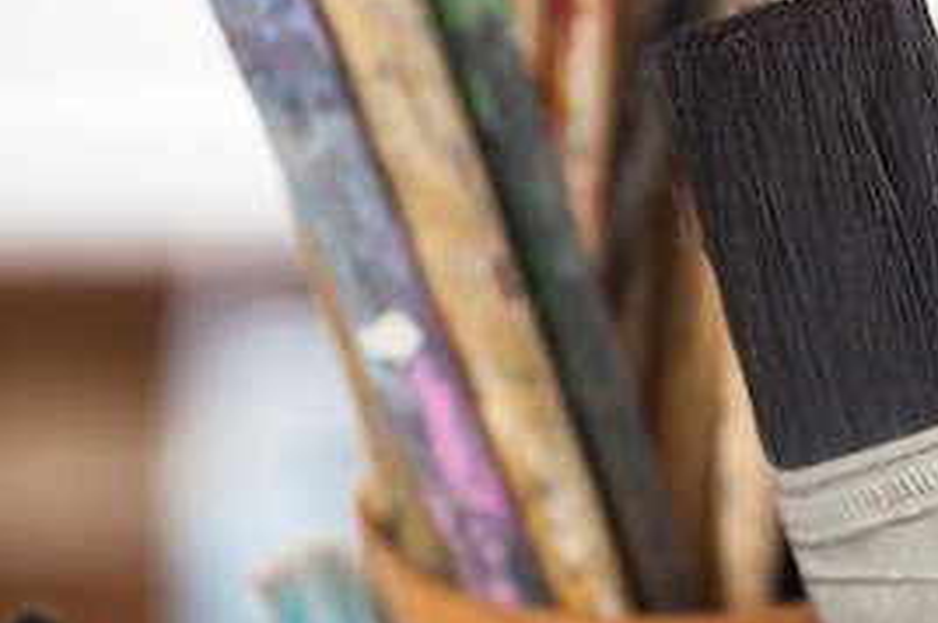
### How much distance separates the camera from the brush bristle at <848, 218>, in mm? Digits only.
604

